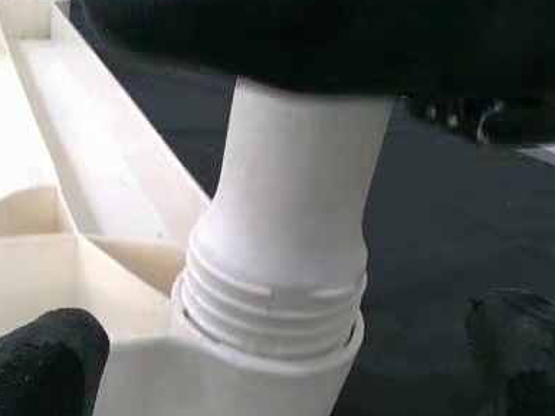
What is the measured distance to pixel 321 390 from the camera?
167 mm

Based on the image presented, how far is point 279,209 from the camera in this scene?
0.462 feet

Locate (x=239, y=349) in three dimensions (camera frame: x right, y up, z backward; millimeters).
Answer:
(-10, -38, -156)

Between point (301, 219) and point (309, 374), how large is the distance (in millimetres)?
47

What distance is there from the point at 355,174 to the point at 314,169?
1.2 centimetres

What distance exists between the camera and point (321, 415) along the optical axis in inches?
6.99

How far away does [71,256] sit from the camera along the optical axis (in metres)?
0.18

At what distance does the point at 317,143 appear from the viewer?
132 millimetres

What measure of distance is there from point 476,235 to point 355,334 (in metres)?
0.23

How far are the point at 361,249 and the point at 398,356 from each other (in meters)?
0.10

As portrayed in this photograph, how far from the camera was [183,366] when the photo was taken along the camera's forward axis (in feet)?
0.52

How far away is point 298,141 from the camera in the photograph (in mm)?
132

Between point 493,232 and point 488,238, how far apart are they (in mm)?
11

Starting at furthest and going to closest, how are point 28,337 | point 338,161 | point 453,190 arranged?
1. point 453,190
2. point 338,161
3. point 28,337

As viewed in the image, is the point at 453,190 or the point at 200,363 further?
the point at 453,190

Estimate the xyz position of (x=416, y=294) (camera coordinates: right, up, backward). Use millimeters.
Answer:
(68, -43, -289)

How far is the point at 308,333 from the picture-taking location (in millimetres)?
153

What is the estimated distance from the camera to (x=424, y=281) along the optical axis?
30.4 centimetres

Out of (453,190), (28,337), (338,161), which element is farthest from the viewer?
(453,190)

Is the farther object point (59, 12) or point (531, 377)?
point (59, 12)

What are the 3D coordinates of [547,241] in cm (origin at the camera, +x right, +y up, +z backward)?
(17.5, -2.2, -38.5)

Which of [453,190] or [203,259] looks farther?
[453,190]

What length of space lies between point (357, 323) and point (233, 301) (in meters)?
0.04
